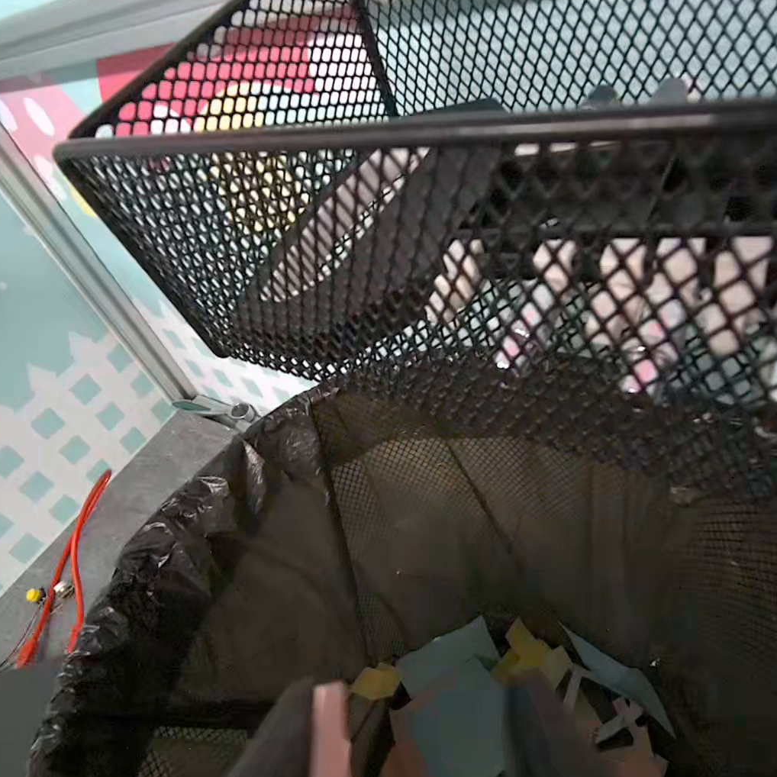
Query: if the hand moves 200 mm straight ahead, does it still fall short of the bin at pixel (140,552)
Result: No
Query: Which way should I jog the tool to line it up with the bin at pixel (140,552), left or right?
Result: Left
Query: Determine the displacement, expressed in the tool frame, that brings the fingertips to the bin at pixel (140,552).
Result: 115 mm left / 49 mm down / 103 mm forward
